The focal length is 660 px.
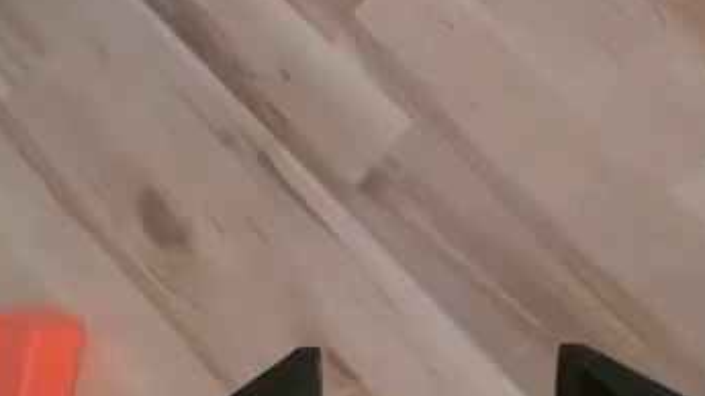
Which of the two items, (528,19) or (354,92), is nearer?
(528,19)

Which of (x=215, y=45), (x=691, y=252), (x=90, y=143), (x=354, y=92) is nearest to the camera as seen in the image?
(x=691, y=252)

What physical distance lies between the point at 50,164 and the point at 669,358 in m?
0.288

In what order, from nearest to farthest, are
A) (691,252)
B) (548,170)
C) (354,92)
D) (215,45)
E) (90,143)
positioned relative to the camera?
(691,252)
(548,170)
(354,92)
(215,45)
(90,143)

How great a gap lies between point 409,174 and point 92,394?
0.184 meters

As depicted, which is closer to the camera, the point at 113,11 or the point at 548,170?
the point at 548,170

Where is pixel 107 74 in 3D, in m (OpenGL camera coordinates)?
(-0.114, 0.057, -0.321)

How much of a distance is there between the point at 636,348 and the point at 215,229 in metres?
0.178

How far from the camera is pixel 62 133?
1.076ft

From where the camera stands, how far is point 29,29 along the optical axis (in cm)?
34.0

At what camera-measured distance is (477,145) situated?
9.99 inches

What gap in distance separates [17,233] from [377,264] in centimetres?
18.9

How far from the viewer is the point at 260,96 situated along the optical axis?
0.290 meters

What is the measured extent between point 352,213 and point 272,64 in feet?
0.241

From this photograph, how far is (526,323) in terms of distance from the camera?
241mm

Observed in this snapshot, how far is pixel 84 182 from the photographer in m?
0.321

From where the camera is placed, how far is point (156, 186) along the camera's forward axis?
306 mm

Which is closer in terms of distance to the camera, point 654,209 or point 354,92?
point 654,209

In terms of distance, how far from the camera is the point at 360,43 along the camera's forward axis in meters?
0.275

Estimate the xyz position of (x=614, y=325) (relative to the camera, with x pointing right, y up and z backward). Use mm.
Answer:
(94, -46, -230)

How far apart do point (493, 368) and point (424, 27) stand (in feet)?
0.443

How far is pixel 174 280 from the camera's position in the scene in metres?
0.299

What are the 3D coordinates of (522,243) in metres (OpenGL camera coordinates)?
(0.064, -0.017, -0.245)
